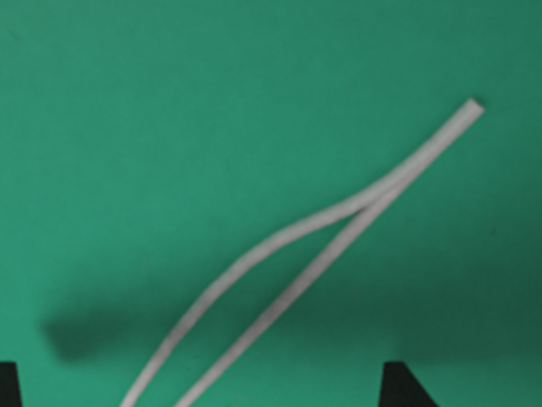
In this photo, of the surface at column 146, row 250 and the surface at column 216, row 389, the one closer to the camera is the surface at column 146, row 250.
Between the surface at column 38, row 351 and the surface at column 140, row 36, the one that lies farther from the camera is the surface at column 38, row 351.
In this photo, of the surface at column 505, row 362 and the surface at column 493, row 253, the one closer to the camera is the surface at column 493, row 253.
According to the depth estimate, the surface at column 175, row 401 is 7.7 inches from the camera.
